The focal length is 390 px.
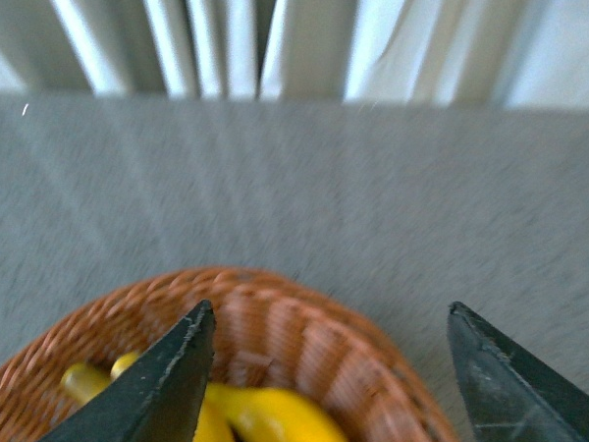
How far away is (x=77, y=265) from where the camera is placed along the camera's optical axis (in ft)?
1.046

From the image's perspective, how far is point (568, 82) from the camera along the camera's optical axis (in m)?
0.411

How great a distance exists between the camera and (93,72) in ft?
1.553

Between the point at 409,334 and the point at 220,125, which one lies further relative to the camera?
the point at 220,125

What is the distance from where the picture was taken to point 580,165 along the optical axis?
14.73 inches

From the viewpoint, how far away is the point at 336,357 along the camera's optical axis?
0.208m

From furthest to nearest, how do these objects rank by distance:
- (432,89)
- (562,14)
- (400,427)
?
(432,89), (562,14), (400,427)

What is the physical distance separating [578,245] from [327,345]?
0.795ft

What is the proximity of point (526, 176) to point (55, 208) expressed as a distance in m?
0.446

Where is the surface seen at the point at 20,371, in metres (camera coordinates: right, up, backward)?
(-0.140, -0.077, -0.198)

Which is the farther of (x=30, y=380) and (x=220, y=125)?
(x=220, y=125)

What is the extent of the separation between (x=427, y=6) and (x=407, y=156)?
0.449 ft

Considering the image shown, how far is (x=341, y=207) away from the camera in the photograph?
1.148 feet

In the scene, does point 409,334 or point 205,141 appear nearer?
point 409,334

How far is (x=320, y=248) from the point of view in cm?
32.0

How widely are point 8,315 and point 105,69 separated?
12.04 inches

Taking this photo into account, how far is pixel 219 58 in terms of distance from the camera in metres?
0.442

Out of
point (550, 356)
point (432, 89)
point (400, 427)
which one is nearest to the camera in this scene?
point (400, 427)

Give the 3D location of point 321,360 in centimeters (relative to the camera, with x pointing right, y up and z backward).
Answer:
(1.5, -7.7, -21.5)

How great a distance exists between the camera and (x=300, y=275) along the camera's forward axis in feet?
0.992

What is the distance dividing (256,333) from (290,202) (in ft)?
0.498

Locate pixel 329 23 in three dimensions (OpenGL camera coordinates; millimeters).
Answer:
(37, 207, -409)

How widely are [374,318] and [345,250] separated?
63mm
